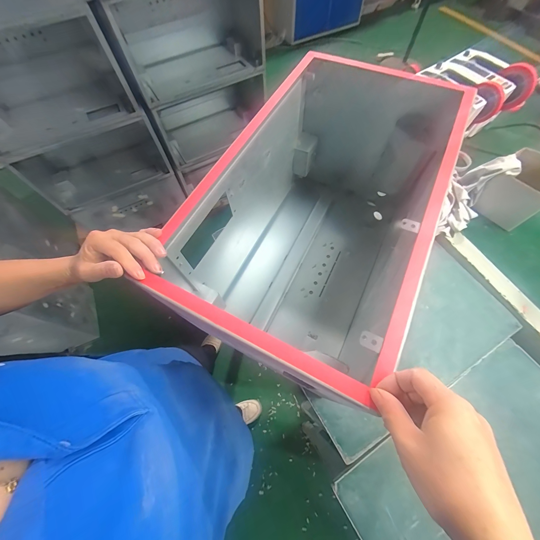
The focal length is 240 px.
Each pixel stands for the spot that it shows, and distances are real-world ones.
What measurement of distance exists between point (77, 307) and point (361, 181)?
1398 mm

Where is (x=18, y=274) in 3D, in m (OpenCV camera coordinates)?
(-0.314, 0.006, 0.303)

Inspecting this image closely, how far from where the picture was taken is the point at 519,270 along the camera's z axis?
62.8 cm

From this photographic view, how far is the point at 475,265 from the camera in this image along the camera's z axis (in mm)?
602

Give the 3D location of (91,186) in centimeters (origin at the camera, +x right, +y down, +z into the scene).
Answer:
(-86.3, -40.5, 117.9)

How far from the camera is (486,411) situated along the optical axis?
1.581 ft

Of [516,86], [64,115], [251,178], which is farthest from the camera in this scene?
[64,115]

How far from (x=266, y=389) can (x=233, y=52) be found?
60.87 inches

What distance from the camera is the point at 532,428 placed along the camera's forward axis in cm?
47.2

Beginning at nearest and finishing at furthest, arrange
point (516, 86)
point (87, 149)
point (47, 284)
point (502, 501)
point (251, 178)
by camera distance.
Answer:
point (502, 501), point (47, 284), point (251, 178), point (516, 86), point (87, 149)

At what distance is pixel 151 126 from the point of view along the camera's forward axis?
1.024 metres

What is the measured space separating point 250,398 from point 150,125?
128.0cm

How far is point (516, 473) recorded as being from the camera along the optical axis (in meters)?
0.438

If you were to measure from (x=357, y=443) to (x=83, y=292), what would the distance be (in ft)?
4.634

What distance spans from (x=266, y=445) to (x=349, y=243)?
3.205ft

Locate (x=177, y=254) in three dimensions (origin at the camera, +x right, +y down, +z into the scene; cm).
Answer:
(-13.1, -2.2, 34.5)

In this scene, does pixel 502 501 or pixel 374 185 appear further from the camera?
pixel 374 185

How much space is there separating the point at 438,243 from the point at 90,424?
0.751 metres

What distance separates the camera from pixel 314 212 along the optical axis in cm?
66.9

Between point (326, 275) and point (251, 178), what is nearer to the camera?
point (251, 178)

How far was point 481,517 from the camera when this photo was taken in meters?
0.125

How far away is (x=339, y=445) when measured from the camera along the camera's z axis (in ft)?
1.518

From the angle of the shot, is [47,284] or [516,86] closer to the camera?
[47,284]
